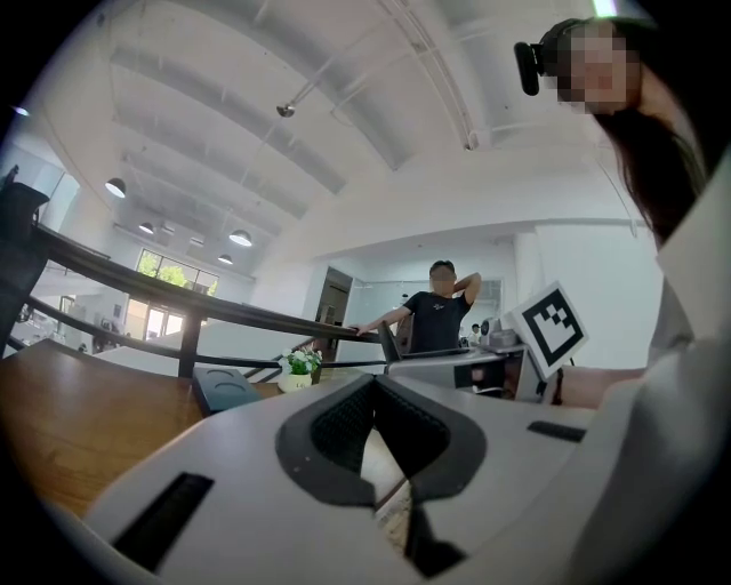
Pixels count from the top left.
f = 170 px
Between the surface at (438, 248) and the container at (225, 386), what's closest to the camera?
the container at (225, 386)
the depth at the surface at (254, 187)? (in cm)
306.8 centimeters
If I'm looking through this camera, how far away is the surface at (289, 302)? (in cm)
356.8 centimeters
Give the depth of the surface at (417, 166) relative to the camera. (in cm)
214.8 centimeters
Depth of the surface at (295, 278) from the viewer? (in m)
3.666 meters
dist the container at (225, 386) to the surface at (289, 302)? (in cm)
350.0 centimeters
